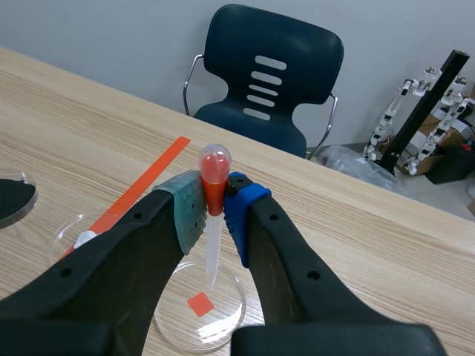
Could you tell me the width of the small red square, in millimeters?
18 mm
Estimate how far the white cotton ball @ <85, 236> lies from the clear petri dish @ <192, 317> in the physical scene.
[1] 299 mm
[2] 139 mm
2
